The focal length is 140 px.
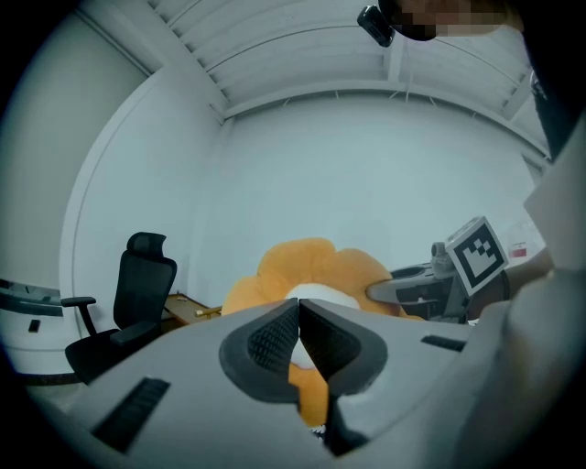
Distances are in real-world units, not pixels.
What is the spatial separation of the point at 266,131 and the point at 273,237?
3.508 feet

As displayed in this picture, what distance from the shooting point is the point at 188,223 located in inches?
42.45

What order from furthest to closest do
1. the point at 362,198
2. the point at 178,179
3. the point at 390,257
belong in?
the point at 178,179
the point at 362,198
the point at 390,257

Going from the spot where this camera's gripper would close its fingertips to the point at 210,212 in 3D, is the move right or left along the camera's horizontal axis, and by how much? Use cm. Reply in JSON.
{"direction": "left", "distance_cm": 76.1}

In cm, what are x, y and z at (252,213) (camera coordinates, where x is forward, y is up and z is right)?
(98.8, 13.7, -31.2)

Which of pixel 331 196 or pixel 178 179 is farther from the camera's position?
pixel 178 179

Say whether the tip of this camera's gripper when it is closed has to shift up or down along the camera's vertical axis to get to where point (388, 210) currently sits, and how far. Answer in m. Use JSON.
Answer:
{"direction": "up", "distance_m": 0.187}

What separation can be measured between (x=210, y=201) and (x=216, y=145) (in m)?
0.716

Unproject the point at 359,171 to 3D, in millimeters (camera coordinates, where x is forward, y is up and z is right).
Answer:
(839, 408, 434)

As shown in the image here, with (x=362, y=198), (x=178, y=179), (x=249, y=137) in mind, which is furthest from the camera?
(x=249, y=137)

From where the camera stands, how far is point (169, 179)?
2.903ft

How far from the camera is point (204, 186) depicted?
118.4 cm

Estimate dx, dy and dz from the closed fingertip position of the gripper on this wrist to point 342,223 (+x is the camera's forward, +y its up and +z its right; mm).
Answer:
(685, 104, 277)

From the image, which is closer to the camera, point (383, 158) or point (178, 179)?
point (383, 158)

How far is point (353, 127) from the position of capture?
929mm

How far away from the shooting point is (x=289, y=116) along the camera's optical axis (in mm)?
1144

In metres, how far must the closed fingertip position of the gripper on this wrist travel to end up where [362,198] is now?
0.843

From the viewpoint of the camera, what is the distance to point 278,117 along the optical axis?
118.3 centimetres

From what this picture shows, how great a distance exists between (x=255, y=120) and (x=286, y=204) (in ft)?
3.872

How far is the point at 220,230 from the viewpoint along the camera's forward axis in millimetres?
1039

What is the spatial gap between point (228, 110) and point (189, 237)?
1521 mm

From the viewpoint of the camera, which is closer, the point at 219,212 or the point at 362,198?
the point at 362,198

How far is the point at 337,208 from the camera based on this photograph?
82.7cm

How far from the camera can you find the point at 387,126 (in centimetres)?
85.0

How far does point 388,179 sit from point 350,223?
1.348 ft

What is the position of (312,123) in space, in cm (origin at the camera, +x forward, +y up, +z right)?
(104.6, 97.9, 16.0)

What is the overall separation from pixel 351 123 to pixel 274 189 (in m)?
0.874
